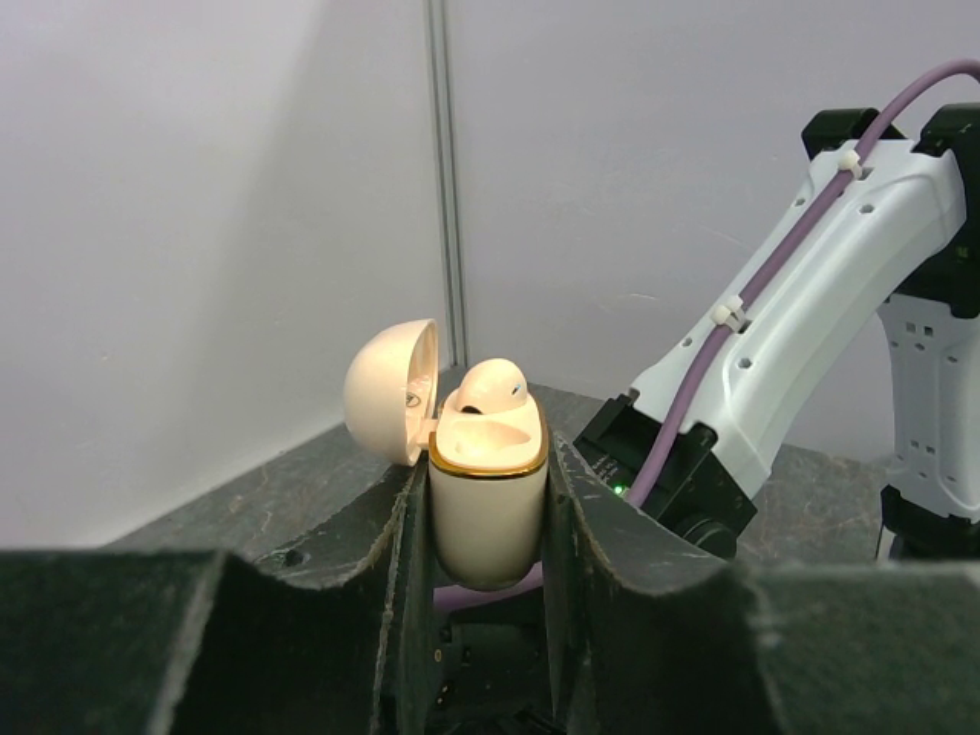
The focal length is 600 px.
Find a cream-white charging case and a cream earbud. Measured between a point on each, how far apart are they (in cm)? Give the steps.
Cream-white charging case: pixel (487, 458), depth ≈ 10.5 cm
Cream earbud: pixel (495, 386), depth ≈ 12.7 cm
Difference in the image plane ≈ 1.2 cm
Depth difference = 12.7 - 10.5 = 2.2 cm
Distance = √(difference in the image plane² + depth difference²) = √(1.2² + 2.2²) = 2.5 cm
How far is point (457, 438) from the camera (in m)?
0.112
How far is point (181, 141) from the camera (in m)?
0.684
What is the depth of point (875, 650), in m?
0.031
